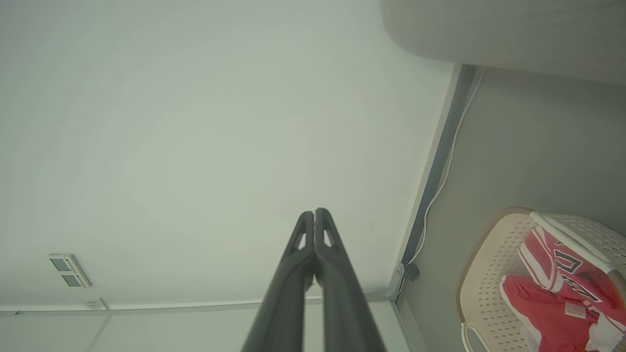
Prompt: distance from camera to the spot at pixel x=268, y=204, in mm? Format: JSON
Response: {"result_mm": 821}

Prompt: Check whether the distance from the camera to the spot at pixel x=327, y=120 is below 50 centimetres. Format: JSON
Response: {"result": false}

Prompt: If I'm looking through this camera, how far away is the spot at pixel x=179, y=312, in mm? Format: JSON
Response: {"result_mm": 1000}

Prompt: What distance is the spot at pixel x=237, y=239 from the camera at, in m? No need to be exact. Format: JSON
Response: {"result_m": 0.88}

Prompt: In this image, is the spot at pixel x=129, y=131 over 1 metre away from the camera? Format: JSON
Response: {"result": false}

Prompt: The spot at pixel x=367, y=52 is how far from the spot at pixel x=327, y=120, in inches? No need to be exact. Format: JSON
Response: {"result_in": 8}

